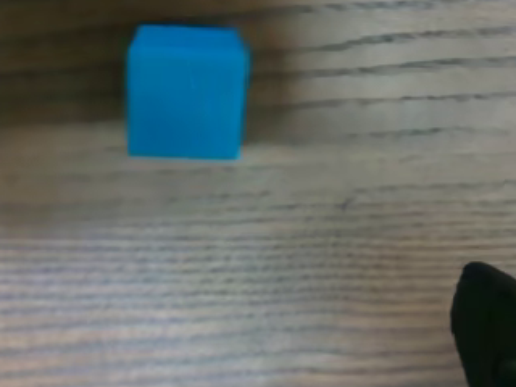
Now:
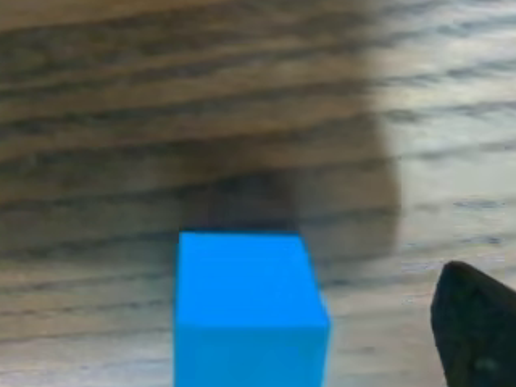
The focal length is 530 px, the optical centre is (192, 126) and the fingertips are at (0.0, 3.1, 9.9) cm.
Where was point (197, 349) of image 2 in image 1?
[147, 75]
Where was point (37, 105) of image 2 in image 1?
out of view
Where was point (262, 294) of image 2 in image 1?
[196, 46]
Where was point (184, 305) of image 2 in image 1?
[137, 46]
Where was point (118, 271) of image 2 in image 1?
[90, 60]
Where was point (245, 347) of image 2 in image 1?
[183, 73]
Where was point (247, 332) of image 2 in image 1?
[183, 60]
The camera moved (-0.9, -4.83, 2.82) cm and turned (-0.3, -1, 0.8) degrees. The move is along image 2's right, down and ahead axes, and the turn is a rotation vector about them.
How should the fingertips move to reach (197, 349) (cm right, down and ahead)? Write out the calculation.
In image 1: (147, 75)
Lens distortion: small
With the camera's turn undone = (147, 75) rotated by (0.3, 1, -0.8) degrees = (156, 73)
Disparity in y = 73 - 349 = -276 px
Pixels from centre = 73 - 126 = -53 px
Depth = (focal length * move down - pixels from centre * move ahead) / disparity = (530 * (-4.83) - (-53) * 2.82) / (-276) = (-2559.9 - (-149.46)) / (-276) = -2410.44 / (-276) = 8.7 cm
Right of the camera = (x - centre x) * depth / focal length = (197 - 192) * 8.7 / 530 = 0.1 cm
Down from the camera = (y - centre y) * depth / focal length = (349 - 126) * 8.7 / 530 = 3.7 cm
Offset = (right, down, depth) - fingertips = (0.1, 3.7, 8.7) - (0.0, 3.1, 9.9) = (0.1, 0.6, -1.2) cm
Between the fingers? yes
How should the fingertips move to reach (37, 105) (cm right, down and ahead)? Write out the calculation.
In image 1: out of view, so can't triangulate
Estimated depth ~ 9.8 cm
Right of the camera = (x - centre x) * depth / focal length = (37 - 192) * 9.8 / 530 = -2.9 cm
Down from the camera = (y - centre y) * depth / focal length = (105 - 126) * 9.8 / 530 = -0.4 cm
Offset = (right, down, depth) - fingertips = (-2.9, -0.4, 9.8) - (0.0, 3.1, 9.9) = (-2.9, -3.5, -0.1) cm
Between the fingers? no
